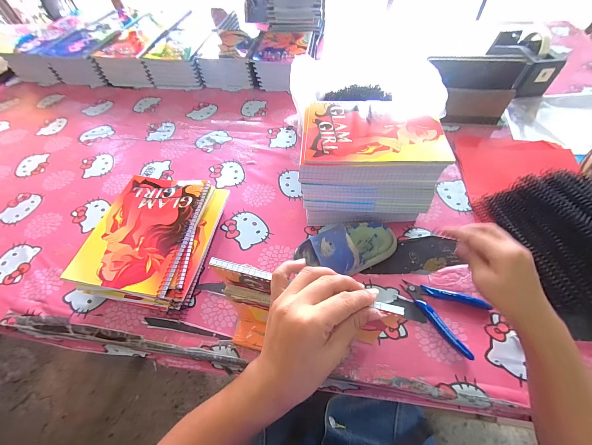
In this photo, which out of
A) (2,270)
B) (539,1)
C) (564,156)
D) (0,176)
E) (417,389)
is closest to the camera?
(417,389)

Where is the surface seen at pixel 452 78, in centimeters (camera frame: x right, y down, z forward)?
(37.4, -34.3, 62.2)

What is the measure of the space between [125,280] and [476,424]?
4.195 ft

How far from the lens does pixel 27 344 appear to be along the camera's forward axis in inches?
47.05

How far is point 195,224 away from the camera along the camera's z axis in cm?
41.0

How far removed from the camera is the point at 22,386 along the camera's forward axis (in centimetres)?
114.2

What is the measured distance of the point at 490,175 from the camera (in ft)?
1.684

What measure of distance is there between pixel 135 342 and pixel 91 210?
0.318 meters

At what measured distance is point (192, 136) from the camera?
659 mm

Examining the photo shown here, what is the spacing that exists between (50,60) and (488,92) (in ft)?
4.068

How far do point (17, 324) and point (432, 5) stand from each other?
2.123m

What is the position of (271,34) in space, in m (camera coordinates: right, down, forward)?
(-0.077, -0.579, 0.802)

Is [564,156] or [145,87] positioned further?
[145,87]

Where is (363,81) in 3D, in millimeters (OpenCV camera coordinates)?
(159, -333, 615)

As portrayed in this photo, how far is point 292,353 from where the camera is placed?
0.204 meters

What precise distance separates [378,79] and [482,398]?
24.77 inches

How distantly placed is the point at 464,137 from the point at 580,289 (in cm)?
37.5

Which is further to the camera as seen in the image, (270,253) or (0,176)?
(0,176)

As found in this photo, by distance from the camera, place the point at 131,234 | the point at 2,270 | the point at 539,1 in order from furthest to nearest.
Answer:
the point at 539,1 → the point at 2,270 → the point at 131,234

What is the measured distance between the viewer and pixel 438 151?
352 millimetres

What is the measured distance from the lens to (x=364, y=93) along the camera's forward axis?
0.605 meters

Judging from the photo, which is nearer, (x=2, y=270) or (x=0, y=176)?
(x=2, y=270)

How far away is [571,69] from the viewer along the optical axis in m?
0.758
